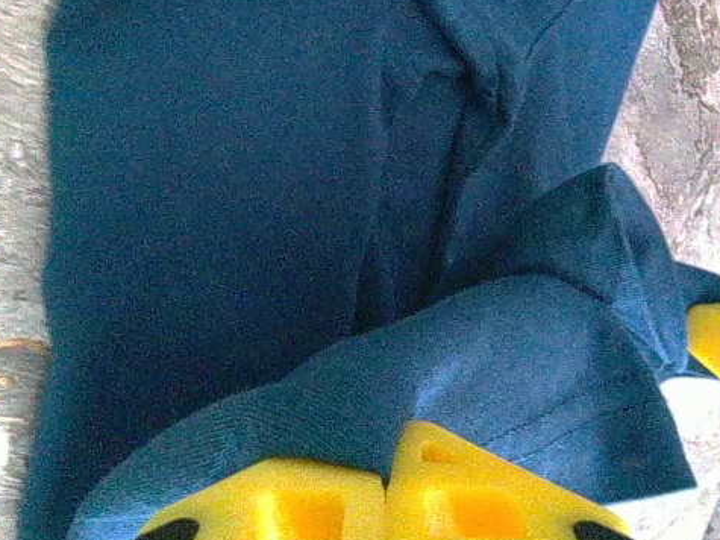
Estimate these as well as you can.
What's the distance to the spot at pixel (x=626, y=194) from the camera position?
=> 14.7 cm.
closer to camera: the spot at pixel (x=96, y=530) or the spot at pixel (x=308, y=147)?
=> The spot at pixel (x=96, y=530).
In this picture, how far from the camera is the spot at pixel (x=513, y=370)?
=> 13.3 cm.
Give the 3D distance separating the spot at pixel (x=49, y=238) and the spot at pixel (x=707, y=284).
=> 20.9 cm.
